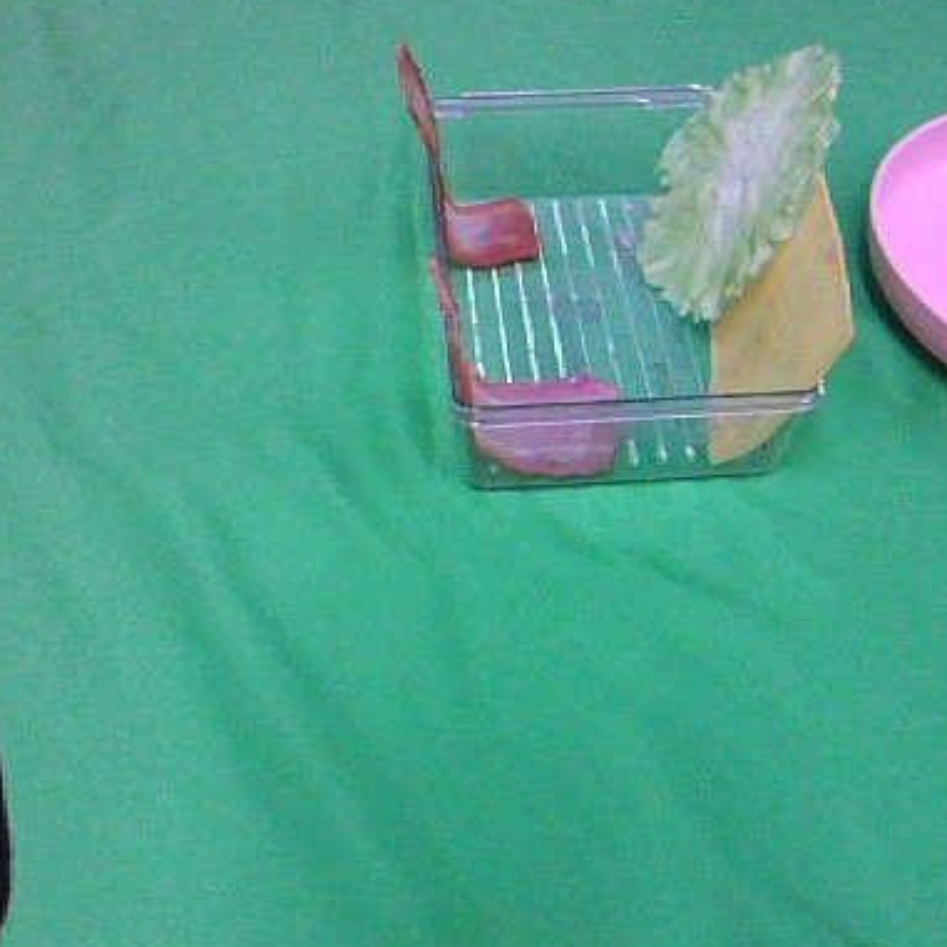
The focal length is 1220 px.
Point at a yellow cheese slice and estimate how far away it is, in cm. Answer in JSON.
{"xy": [799, 321], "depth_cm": 44.8}
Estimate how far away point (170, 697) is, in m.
0.399
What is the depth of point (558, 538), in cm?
44.6
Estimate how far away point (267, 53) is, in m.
0.637
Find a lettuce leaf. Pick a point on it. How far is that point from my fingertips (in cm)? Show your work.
Where the fingertips would meet: at (488, 789), depth ≈ 12.1 cm
Lettuce leaf: at (744, 172), depth ≈ 50.3 cm
Ahead = object depth - fingertip depth = 50.3 - 12.1 = 38.2 cm
Right of the fingertips ≈ 10.4 cm
Down from the fingertips ≈ -15.2 cm
Distance = √(ahead² + right² + down²) = √(38.2² + 10.4² + (-15.2)²) = 42.4 cm
